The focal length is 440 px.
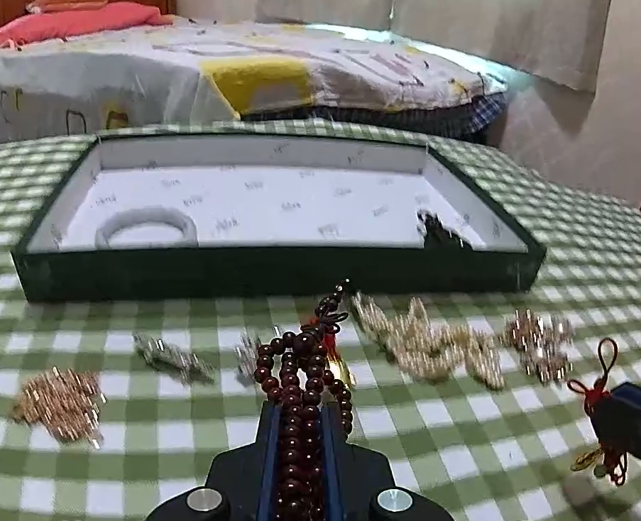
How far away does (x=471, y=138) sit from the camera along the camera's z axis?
1569 mm

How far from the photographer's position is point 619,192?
1469mm

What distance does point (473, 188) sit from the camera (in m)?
0.36

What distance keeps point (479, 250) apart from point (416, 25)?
176.0cm

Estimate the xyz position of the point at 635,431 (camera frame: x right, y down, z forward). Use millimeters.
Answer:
(117, 58, 121)

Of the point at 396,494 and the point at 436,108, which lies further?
the point at 436,108

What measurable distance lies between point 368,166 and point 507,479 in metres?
0.33

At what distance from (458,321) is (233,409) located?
5.63 inches

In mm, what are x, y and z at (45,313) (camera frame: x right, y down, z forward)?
(-153, 26, 208)

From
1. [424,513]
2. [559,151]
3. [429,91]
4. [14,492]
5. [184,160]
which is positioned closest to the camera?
[424,513]

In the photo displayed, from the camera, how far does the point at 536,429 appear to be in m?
0.18

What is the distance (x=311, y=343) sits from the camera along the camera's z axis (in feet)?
0.47

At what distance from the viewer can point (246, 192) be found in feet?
1.17

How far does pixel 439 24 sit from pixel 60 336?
184.2 centimetres

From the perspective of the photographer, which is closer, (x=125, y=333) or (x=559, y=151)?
(x=125, y=333)

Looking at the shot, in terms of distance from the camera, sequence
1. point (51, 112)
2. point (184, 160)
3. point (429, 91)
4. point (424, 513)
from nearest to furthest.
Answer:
point (424, 513)
point (184, 160)
point (51, 112)
point (429, 91)

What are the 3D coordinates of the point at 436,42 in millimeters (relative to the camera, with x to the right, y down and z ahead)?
(488, -919, 1632)

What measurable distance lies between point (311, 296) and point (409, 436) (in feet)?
0.34

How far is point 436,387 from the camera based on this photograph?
20.3 centimetres

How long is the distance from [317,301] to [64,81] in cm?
87.6

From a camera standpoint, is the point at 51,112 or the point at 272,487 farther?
the point at 51,112

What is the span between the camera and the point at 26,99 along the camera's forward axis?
92.5cm

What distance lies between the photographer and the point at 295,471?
0.335 ft
